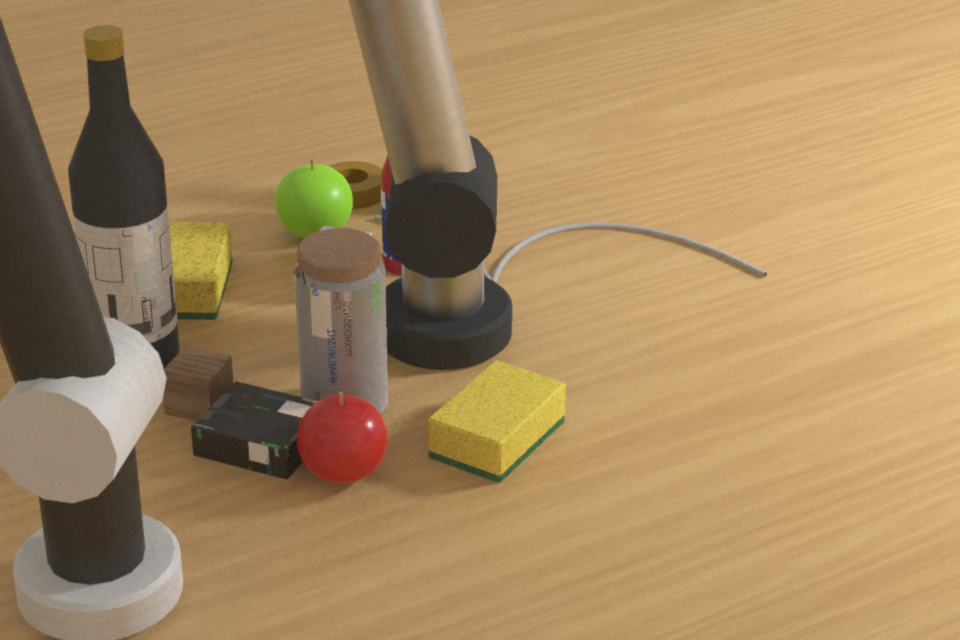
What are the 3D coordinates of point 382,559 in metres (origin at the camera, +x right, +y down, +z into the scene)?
(-0.072, 0.176, 1.518)

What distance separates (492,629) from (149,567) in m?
0.245

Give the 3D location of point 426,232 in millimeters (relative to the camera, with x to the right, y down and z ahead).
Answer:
(-43, -71, 1680)

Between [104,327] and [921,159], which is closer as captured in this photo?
[104,327]

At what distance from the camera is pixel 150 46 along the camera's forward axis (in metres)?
2.316

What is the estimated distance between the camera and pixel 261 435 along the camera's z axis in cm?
160.5

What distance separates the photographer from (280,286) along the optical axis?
6.099ft

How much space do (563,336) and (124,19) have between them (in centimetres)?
84.7

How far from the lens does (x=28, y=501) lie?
1.578 metres

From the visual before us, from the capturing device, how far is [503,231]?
194.9 cm

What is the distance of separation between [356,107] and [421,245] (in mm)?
528

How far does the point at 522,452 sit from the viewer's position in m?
1.619

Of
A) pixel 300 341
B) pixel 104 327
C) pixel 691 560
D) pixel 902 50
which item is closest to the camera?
pixel 104 327

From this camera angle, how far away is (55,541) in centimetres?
142.6

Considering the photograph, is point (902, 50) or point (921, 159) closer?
point (921, 159)

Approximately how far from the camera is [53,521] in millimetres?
1417

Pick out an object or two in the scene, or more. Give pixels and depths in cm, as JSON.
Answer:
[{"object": "block", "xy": [195, 382], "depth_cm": 165.1}, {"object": "jar", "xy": [341, 316], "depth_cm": 160.4}]

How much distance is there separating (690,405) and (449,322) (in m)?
0.214
